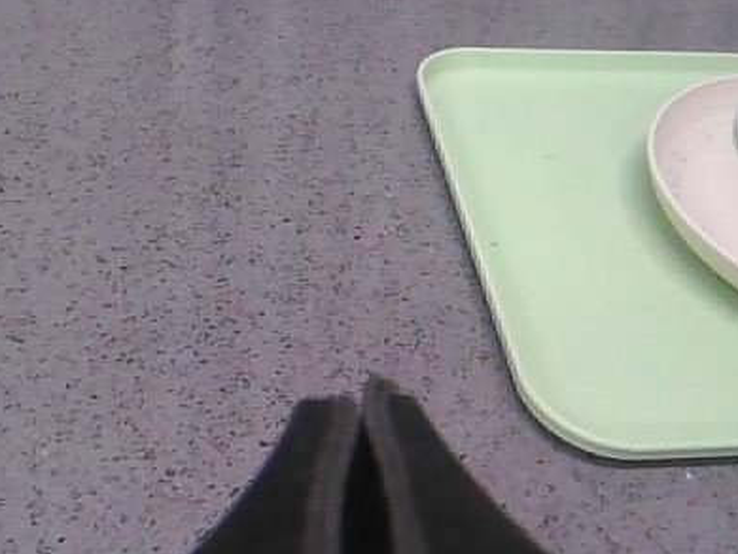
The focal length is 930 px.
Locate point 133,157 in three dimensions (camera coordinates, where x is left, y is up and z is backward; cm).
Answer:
(10.7, 5.4, -41.8)

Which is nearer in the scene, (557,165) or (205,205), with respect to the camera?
(205,205)

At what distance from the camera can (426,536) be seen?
0.274 feet

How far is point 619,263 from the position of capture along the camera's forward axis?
0.399m

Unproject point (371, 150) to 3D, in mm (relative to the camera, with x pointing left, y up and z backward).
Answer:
(-1, 61, -444)

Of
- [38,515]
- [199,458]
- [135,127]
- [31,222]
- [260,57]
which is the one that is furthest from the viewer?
[260,57]

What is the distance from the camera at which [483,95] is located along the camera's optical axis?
1.599 ft

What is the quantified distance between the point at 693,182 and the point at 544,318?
12.7cm

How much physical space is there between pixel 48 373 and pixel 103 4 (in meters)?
0.274

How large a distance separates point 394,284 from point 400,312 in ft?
0.053

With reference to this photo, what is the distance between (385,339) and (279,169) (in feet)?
0.370

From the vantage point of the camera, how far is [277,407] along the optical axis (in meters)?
0.324

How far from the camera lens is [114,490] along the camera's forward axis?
0.292 meters

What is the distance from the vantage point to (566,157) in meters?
0.453

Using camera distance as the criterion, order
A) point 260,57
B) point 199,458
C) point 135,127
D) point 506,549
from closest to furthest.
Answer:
1. point 506,549
2. point 199,458
3. point 135,127
4. point 260,57

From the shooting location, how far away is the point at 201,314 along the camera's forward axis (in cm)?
35.1

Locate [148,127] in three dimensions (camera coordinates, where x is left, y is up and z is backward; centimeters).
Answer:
(10.5, 7.1, -43.7)

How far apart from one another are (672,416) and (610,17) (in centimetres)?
32.5

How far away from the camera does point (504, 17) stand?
1.851 feet

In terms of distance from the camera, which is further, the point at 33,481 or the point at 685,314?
the point at 685,314

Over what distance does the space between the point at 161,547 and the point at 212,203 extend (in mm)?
166

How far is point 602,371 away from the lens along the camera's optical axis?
35.1 cm

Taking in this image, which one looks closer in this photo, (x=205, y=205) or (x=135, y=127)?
(x=205, y=205)
